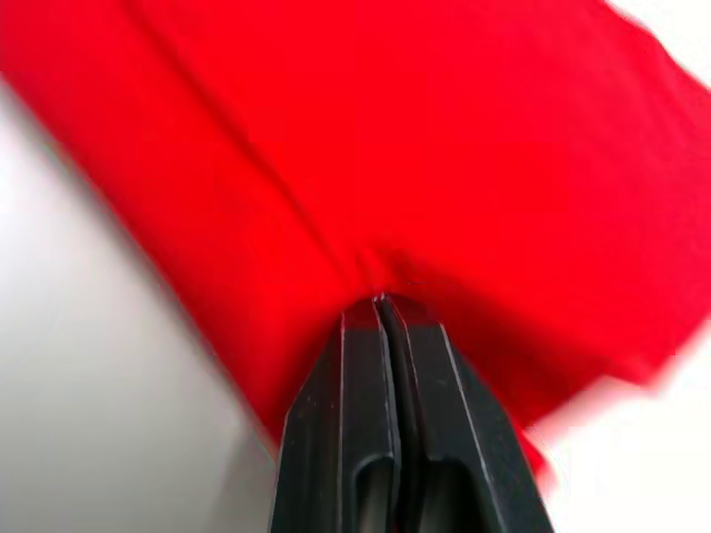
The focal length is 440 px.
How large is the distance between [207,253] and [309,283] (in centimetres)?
2.1

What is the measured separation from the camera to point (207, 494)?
0.257 feet

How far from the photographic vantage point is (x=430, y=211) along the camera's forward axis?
4.16 inches

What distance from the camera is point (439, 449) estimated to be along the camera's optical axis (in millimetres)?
55

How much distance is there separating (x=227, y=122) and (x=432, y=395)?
77 millimetres

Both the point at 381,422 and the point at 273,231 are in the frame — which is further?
the point at 273,231

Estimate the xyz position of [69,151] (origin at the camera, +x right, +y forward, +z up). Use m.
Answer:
(-0.061, 0.092, 0.024)

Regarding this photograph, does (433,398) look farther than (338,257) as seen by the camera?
No

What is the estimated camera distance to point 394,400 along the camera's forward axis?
0.208 ft

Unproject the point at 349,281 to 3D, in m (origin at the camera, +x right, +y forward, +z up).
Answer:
(-0.001, 0.093, -0.004)

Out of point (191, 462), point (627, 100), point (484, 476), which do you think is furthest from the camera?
point (627, 100)

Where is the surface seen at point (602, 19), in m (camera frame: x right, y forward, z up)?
(0.112, 0.196, 0.111)

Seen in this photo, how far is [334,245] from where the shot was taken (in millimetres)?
95

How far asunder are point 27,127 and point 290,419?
0.088m

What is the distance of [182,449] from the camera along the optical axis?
0.080 metres

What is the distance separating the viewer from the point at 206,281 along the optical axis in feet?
0.278

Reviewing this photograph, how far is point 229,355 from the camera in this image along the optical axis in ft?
0.268

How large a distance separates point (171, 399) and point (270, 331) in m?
0.023

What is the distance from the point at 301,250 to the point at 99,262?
41 mm

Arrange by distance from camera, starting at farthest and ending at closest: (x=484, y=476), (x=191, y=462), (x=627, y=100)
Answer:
(x=627, y=100), (x=191, y=462), (x=484, y=476)

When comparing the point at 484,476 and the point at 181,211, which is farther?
the point at 181,211

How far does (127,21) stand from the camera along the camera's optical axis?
0.107 m
